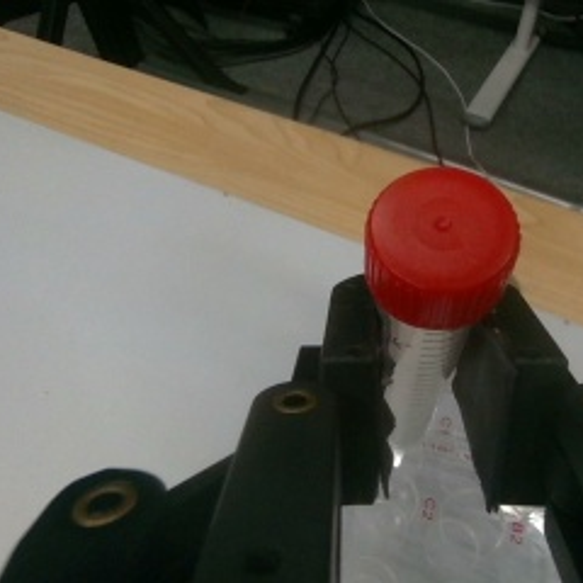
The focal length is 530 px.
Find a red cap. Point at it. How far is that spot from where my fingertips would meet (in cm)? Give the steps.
Where the fingertips would meet: pixel (410, 321), depth ≈ 11.2 cm
Red cap: pixel (443, 227), depth ≈ 6.8 cm
Forward = object depth − fingertip depth = 6.8 − 11.2 = -4.4 cm
Right of the fingertips ≈ 0.1 cm
Down from the fingertips ≈ -1.5 cm
Total distance = √(forward² + right² + down²) = √((-4.4)² + 0.1² + (-1.5)²) = 4.6 cm
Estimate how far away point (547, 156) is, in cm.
126.1
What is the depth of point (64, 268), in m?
0.275
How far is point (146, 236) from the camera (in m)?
0.288
